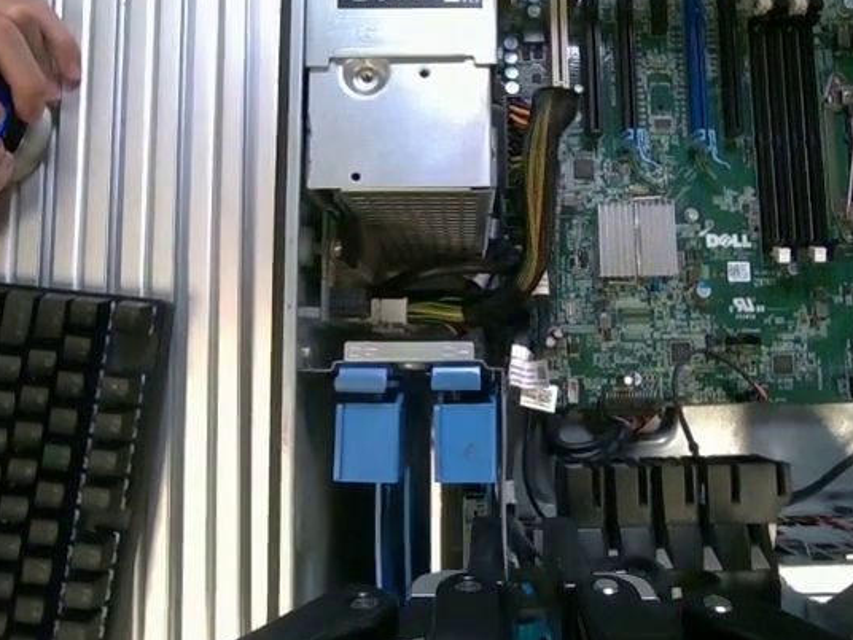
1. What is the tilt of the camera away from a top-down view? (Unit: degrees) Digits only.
6
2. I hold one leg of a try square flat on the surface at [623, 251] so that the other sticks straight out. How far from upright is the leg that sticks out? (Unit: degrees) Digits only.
4
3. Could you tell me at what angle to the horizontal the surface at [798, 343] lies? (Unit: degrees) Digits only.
2
